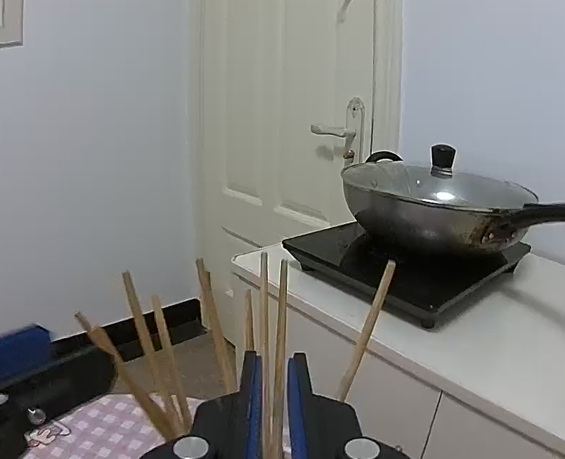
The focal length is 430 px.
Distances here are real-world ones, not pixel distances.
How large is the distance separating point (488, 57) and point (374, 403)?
2.300ft

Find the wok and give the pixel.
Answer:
(434, 208)

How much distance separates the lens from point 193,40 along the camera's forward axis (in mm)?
1599

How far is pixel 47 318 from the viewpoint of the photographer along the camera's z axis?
5.012ft

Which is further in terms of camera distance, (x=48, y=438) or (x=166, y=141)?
(x=166, y=141)

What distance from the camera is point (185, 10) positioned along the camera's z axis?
5.122 feet

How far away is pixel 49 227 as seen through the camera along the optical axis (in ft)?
4.796

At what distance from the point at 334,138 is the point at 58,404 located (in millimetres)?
1097

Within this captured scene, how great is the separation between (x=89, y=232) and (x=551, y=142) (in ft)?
5.036

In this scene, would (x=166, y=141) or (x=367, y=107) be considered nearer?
(x=367, y=107)

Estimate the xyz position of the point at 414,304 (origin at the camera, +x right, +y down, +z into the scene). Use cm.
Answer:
(15.8, 8.7, 49.6)

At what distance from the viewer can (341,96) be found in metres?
1.096

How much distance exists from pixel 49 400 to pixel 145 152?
1.630 metres

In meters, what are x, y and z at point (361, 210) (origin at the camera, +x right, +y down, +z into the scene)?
(0.116, -0.029, 0.633)

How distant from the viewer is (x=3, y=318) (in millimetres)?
1405

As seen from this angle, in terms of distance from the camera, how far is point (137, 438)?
402mm

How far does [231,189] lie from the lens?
159.2 centimetres

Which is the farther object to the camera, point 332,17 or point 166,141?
point 166,141
